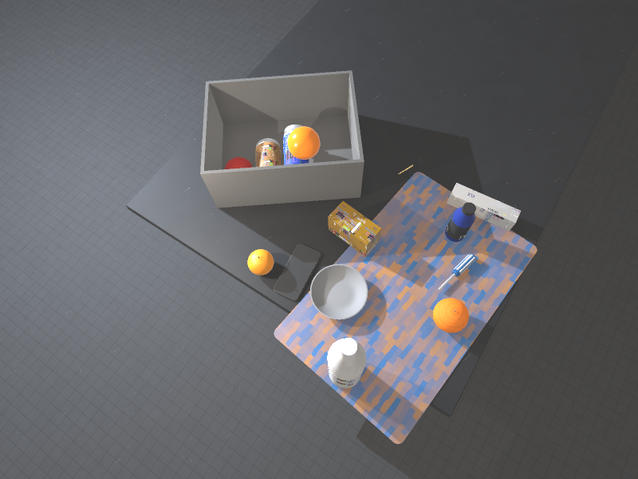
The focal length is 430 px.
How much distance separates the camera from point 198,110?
7.624 feet

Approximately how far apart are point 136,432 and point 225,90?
132.4 centimetres

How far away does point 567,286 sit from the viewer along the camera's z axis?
1848 mm

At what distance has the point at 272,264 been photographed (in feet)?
3.566

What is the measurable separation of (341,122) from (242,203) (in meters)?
0.397

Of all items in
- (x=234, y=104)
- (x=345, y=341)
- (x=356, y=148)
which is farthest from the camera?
(x=234, y=104)

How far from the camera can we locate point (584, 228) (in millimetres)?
1957

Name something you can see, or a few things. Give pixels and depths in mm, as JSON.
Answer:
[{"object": "bowl", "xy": [339, 291], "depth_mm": 1083}, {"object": "bottle", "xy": [461, 222], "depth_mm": 1044}, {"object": "phone", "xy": [297, 272], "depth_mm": 1106}, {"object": "screwdriver", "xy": [460, 268], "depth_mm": 1081}]

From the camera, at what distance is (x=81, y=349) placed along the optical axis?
1.805 metres

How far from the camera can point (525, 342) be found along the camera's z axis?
5.761ft

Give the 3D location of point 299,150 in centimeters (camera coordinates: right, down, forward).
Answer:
(-4.9, -22.4, 108.6)

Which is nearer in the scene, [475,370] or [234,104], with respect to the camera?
[234,104]

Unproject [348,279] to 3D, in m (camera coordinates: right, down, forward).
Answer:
(0.074, 0.102, 1.093)

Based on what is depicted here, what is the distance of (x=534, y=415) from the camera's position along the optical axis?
1.641 meters

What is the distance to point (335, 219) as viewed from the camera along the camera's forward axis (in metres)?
1.088

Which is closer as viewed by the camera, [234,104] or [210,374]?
[234,104]

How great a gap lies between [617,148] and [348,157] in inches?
65.20

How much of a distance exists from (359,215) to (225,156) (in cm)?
46.0
